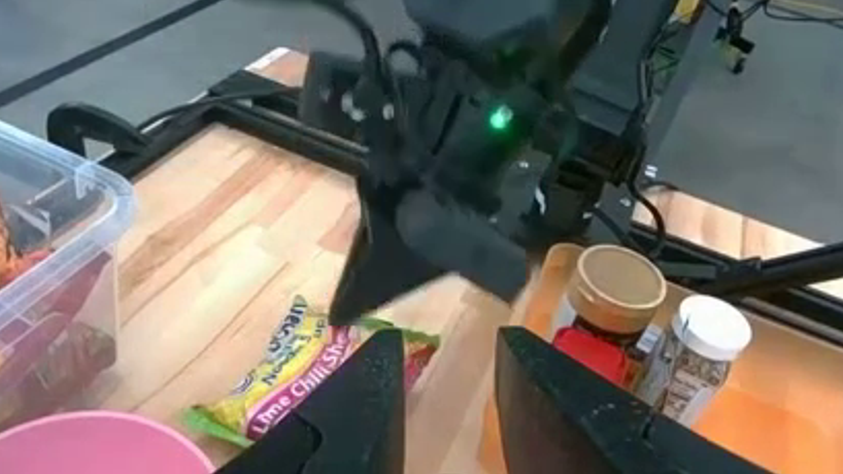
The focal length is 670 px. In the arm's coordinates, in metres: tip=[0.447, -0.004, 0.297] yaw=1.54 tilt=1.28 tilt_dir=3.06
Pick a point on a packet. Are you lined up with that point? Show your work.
Packet: at (301, 369)
Spot straight below the gripper: below the image
Error right in the image ≈ -0.033 m
Error up in the image ≈ 0.231 m
Image right, in the arm's axes = (cos(yaw), sin(yaw)) = (cos(1.54), sin(1.54)) = (0.031, 1.000)
Image up, in the arm's axes = (-sin(yaw), cos(yaw)) = (-1.000, 0.031)
Move = error right × image right + error up × image up = -0.033 × (0.031, 1.000) + 0.231 × (-1.000, 0.031) = (-0.232, -0.026) m
New position = tip + move = (0.447, -0.004) + (-0.232, -0.026) = (0.215, -0.030) m
Length of the move = √((-0.232)² + (-0.026)²) = 0.233 m
Lined up (within 0.02 m)? 0.233 ≥ 0.02, so no
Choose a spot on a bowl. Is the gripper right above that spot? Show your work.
Bowl: at (75, 464)
Spot straight below the gripper: below the image
Error right in the image ≈ -0.143 m
Error up in the image ≈ 0.134 m
Image right, in the arm's axes = (cos(yaw), sin(yaw)) = (cos(1.54), sin(1.54)) = (0.031, 1.000)
Image up, in the arm's axes = (-sin(yaw), cos(yaw)) = (-1.000, 0.031)
Move = error right × image right + error up × image up = -0.143 × (0.031, 1.000) + 0.134 × (-1.000, 0.031) = (-0.138, -0.139) m
New position = tip + move = (0.447, -0.004) + (-0.138, -0.139) = (0.309, -0.143) m
Length of the move = √((-0.138)² + (-0.139)²) = 0.196 m
Lined up (within 0.02 m)? 0.196 ≥ 0.02, so no
